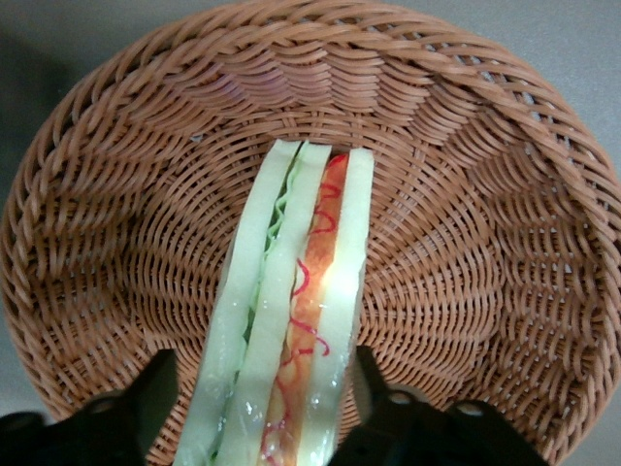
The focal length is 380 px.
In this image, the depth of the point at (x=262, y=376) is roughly 0.13 metres.
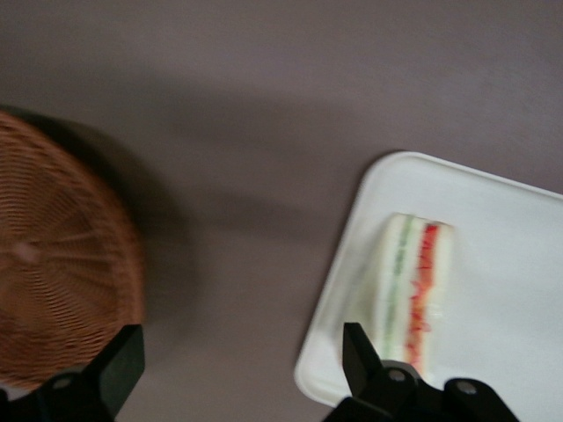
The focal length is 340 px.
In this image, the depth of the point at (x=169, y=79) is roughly 0.28 metres.
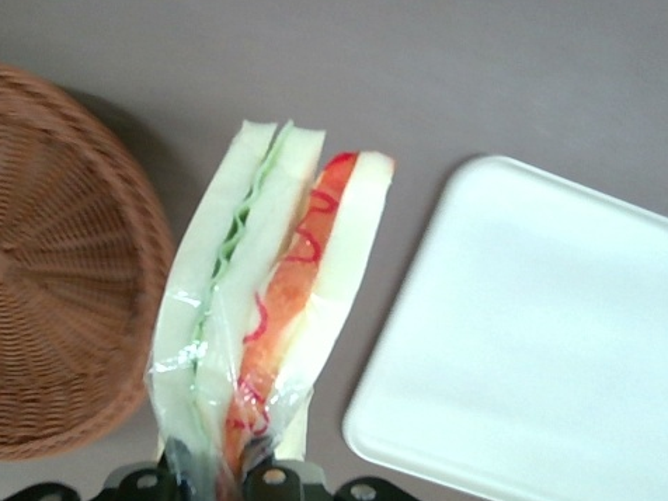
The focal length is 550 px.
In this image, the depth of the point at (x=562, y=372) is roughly 0.45 metres.
